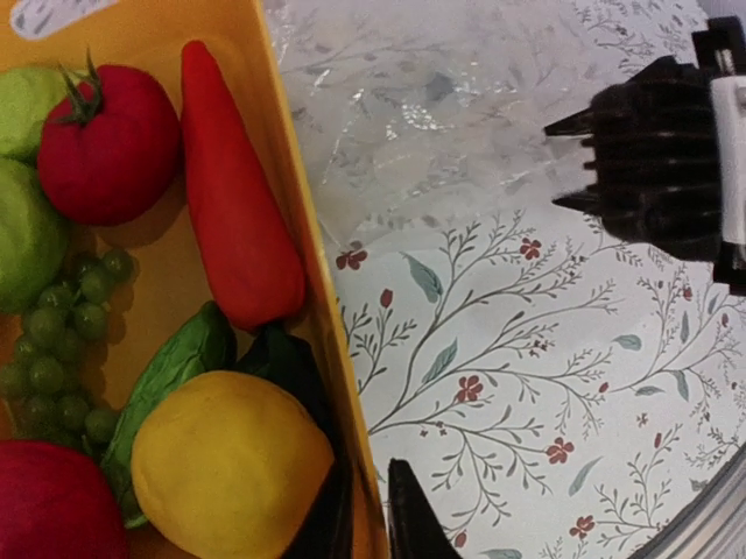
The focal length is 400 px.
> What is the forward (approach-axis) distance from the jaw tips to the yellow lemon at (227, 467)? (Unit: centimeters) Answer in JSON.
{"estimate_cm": 0.6}
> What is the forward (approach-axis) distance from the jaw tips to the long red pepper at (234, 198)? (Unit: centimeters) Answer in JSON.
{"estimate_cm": 9.9}
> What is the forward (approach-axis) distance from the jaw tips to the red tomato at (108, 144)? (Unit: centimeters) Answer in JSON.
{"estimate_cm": 8.3}
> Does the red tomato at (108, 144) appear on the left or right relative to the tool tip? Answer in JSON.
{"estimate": "left"}
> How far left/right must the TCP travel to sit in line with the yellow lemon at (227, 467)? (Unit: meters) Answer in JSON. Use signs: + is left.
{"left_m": 0.042}
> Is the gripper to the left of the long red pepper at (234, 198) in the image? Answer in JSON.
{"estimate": false}
